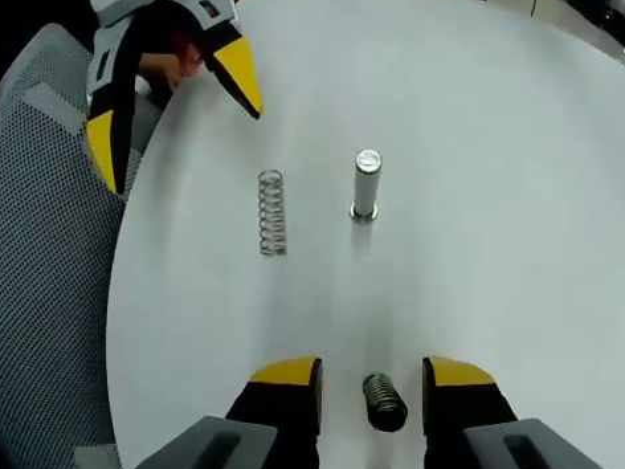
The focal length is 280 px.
Could you check if pixel [454, 37] is closer to the camera than 50 centimetres? True or false?
Answer:
true
I want to know how far pixel [338, 118] is from the camera.
Answer:
20.1 centimetres
Tell me how far into the scene pixel [453, 305] sits, measured from the camera.
Answer:
14.6 centimetres
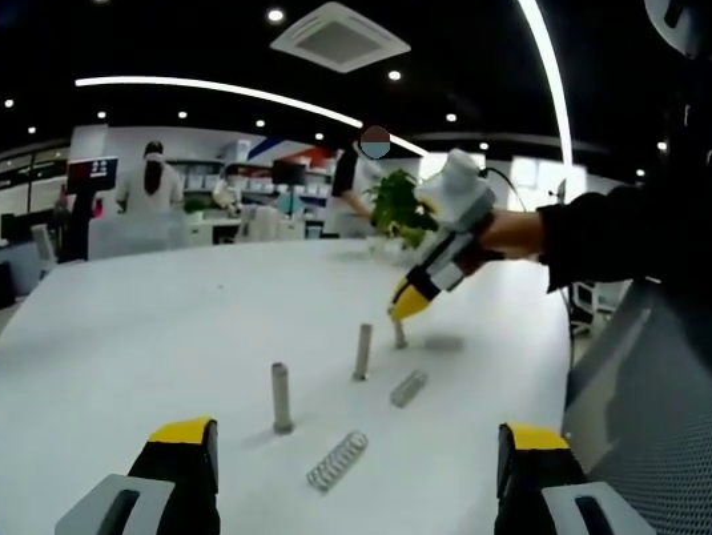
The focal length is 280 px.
Could you check if pixel [182, 341] is closer to the camera than 10 centimetres? True or false?
Answer:
false
I want to know how far pixel [462, 325] is from the camera.
Answer:
44.6 centimetres
Tell me how far into the scene pixel [503, 232] sits, measured from the camera.
Answer:
27.8 centimetres
